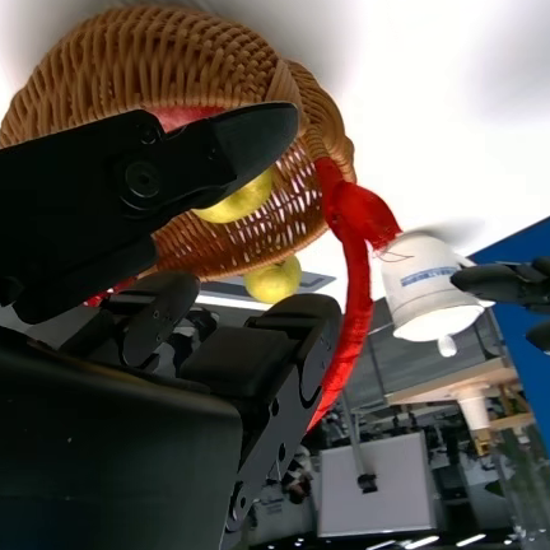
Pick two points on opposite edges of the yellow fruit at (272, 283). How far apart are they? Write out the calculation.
True size ≈ 5.5 cm
Edges: (249, 292), (300, 273)
Size in the image = √((300 - 249)² + (292 - 273)²) = 54 px
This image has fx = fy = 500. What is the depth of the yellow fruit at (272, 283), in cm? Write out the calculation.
Distance from the camera = focal length × true size / size in the image = 500 × 5.5 / 54 = 50.9 cm
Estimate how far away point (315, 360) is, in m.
0.129
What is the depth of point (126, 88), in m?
0.205
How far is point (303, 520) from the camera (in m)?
4.592
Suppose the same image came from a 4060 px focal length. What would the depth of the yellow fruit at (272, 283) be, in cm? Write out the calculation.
Distance from the camera = focal length × true size / size in the image = 4060 × 5.5 / 54 = 413.5 cm
